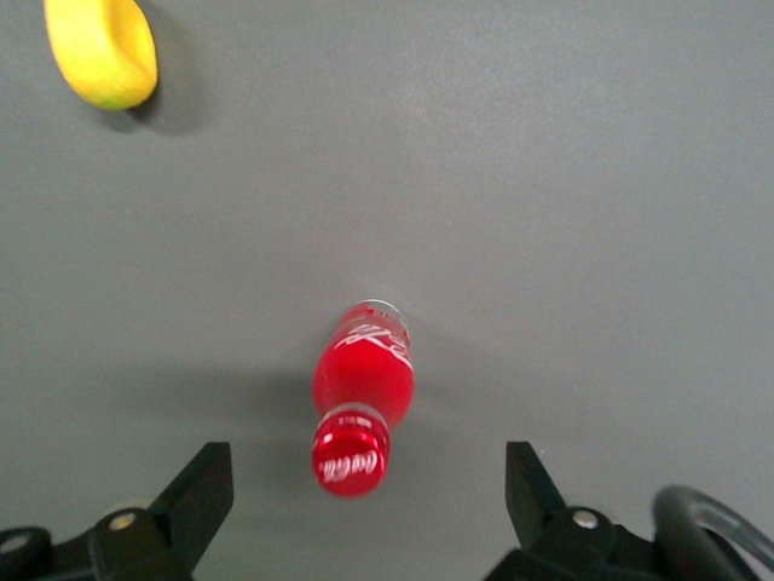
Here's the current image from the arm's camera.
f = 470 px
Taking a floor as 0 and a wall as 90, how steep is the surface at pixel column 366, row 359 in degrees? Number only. 71
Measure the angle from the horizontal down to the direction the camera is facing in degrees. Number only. 82
